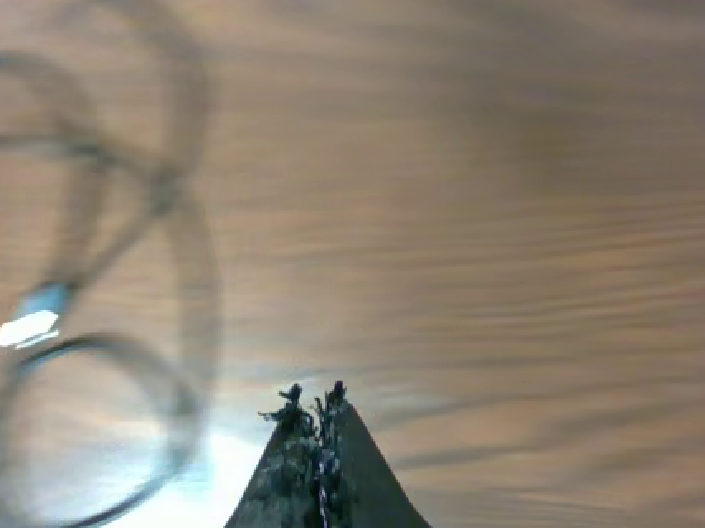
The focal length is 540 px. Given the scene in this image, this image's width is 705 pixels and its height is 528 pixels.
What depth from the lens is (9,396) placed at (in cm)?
28.4

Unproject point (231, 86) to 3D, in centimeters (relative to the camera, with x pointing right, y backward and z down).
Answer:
(-6.9, -29.7, -10.1)

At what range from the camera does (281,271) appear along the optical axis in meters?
0.288

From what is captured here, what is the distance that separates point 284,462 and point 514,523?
24.2cm

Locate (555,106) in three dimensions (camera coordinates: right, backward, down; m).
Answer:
(0.106, -0.291, -0.083)

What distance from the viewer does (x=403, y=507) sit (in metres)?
0.062

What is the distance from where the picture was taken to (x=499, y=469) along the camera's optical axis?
27.6 centimetres

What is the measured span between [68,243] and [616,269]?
0.296 meters

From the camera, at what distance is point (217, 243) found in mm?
290

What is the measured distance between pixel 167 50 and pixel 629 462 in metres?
0.329

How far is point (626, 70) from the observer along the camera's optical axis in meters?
0.292

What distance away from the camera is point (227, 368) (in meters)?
0.284

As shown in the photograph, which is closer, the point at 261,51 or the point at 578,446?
the point at 578,446

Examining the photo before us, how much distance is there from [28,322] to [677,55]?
0.380 metres

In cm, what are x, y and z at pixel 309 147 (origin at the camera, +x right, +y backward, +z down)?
(-2.4, -29.3, -6.4)

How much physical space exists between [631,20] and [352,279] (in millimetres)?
202

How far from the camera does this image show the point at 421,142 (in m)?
0.292

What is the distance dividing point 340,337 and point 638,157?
0.179 meters

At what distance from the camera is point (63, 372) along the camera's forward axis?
11.23 inches
